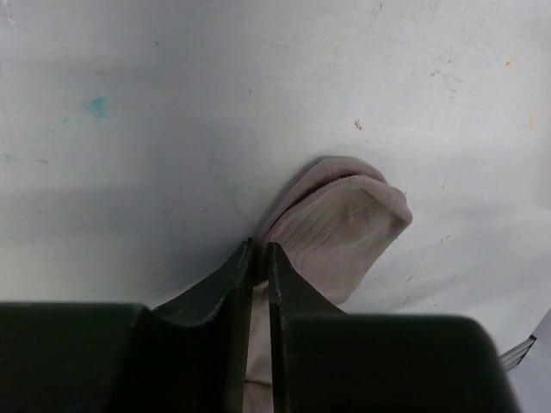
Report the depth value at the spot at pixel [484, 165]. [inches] Approximately 9 inches.
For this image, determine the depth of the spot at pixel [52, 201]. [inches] Looks like 4 inches.
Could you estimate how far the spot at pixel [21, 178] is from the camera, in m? I'd estimate 0.10 metres.
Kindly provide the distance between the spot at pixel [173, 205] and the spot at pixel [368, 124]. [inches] Close to 4 inches.
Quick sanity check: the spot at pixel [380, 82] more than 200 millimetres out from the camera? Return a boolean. false
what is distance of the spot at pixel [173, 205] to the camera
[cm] 12 centimetres or so.
